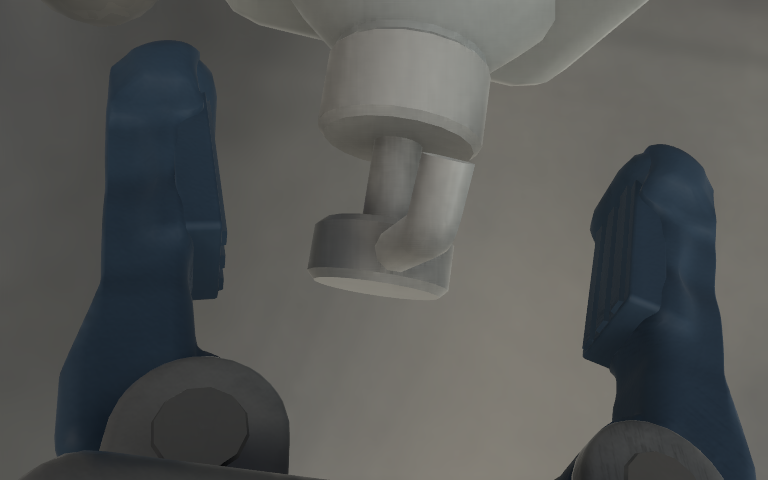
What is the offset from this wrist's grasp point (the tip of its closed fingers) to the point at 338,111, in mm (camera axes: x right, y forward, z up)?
(-15, 2, 6)

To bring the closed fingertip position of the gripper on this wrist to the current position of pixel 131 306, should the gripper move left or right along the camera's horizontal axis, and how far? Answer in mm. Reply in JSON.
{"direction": "left", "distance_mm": 35}

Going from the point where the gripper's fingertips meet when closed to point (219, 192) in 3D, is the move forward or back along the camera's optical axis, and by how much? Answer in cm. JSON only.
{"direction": "back", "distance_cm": 3.0}

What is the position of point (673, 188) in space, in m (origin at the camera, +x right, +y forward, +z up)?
(0.049, 0.110, 0.009)

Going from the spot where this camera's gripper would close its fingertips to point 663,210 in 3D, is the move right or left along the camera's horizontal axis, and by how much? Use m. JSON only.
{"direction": "right", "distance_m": 0.040}

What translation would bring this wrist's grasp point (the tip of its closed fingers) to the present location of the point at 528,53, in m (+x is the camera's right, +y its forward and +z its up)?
(0.027, 0.030, 0.025)

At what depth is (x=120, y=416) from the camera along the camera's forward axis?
64mm

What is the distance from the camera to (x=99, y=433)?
65mm

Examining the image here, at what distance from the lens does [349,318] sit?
45.0cm

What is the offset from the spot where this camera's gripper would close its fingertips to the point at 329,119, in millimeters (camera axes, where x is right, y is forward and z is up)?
(-17, 5, 5)

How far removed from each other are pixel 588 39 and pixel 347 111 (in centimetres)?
6.0

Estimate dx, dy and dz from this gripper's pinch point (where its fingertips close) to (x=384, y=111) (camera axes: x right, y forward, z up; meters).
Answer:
(-0.006, -0.003, 0.005)

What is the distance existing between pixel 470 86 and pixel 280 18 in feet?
0.180

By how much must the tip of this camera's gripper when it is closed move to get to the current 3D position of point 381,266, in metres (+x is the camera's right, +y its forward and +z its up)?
(-0.007, -0.006, -0.023)

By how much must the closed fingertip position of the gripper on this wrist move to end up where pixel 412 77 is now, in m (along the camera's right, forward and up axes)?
(-0.001, -0.003, 0.011)

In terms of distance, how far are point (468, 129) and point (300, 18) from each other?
0.055 m

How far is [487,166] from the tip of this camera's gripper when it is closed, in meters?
0.364

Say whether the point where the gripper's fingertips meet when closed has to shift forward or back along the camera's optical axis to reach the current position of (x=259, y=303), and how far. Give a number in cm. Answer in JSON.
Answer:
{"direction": "forward", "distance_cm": 32.5}

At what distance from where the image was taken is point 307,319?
17.63 inches

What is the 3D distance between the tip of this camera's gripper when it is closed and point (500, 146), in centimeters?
37.1
